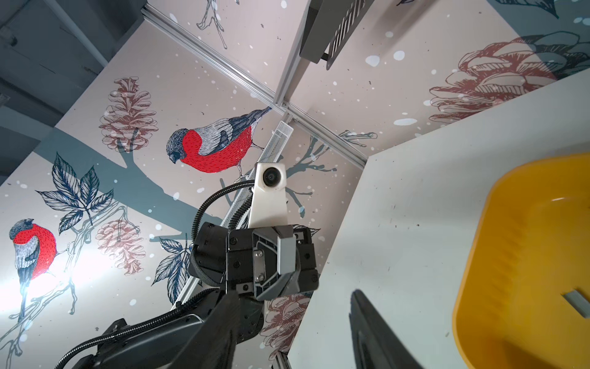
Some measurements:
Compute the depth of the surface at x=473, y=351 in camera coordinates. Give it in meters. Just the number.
0.228

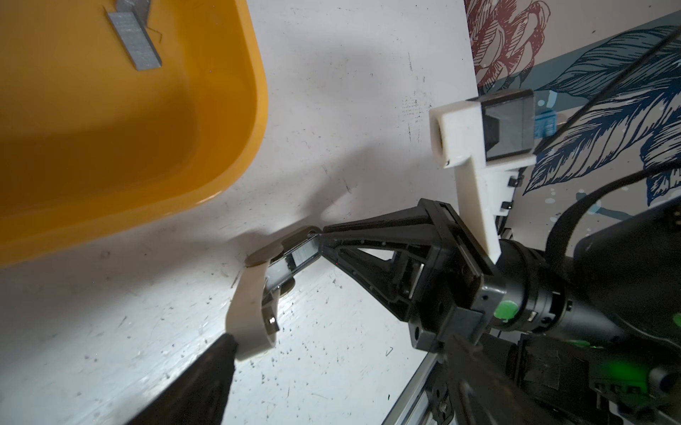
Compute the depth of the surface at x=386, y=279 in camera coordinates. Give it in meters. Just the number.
0.174

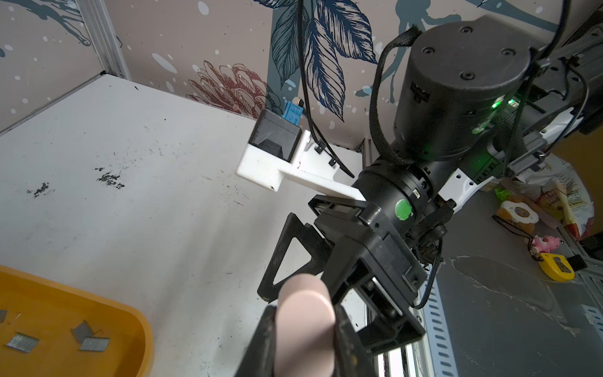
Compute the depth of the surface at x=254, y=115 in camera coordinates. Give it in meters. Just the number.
0.667

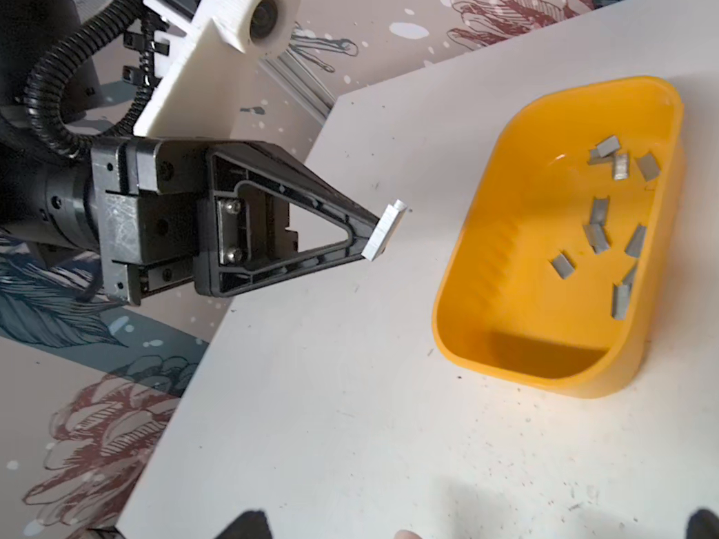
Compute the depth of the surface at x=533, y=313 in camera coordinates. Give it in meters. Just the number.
0.372

